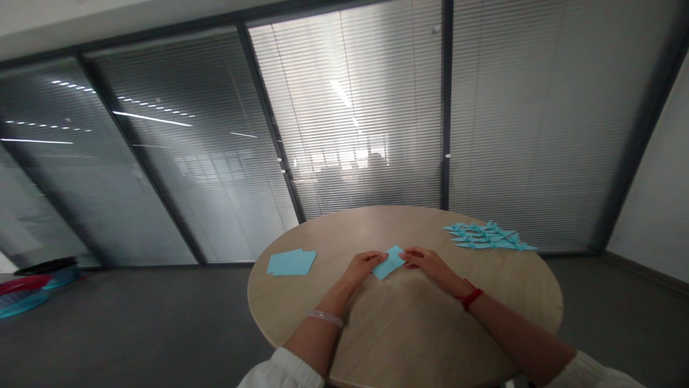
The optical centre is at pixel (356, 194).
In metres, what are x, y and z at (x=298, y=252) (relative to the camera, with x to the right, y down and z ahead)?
(-0.198, 0.261, 0.587)

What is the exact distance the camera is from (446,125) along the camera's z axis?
1.039 meters

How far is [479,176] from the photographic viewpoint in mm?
1185

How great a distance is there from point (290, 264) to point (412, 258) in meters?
0.364

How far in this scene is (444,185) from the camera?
46.09 inches

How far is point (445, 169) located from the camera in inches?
45.21

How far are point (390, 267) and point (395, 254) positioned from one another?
39 millimetres

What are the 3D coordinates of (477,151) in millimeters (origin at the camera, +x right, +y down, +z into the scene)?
(809, -382, 1149)

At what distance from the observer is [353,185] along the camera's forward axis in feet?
7.865

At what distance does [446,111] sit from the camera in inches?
39.49

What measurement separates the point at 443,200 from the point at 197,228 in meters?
2.308

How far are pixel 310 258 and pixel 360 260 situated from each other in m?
0.228

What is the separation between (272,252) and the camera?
0.607m

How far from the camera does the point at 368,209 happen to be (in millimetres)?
1038

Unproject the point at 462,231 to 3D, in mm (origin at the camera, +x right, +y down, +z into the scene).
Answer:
(370, 171, 604)

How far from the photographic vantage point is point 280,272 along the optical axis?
1.599ft
